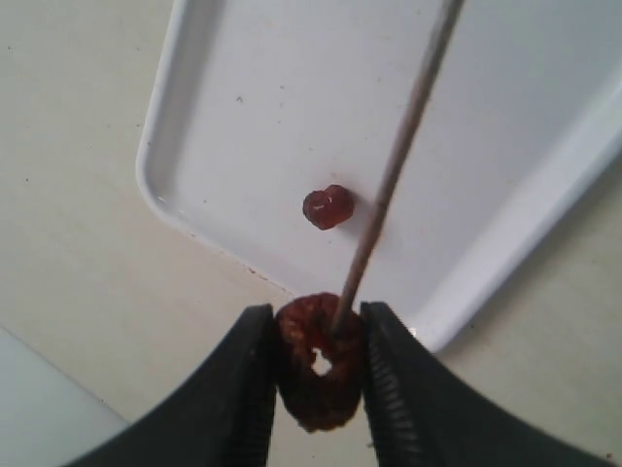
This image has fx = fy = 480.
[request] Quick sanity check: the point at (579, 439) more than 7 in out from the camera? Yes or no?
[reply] yes
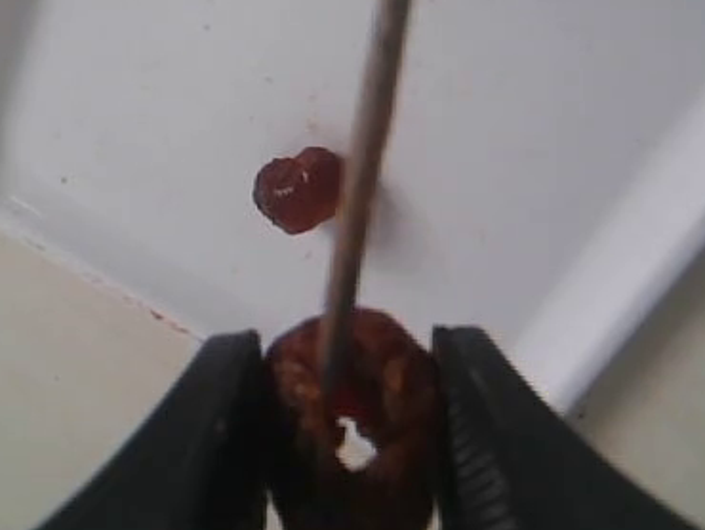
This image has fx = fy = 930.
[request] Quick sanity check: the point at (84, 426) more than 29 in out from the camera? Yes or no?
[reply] no
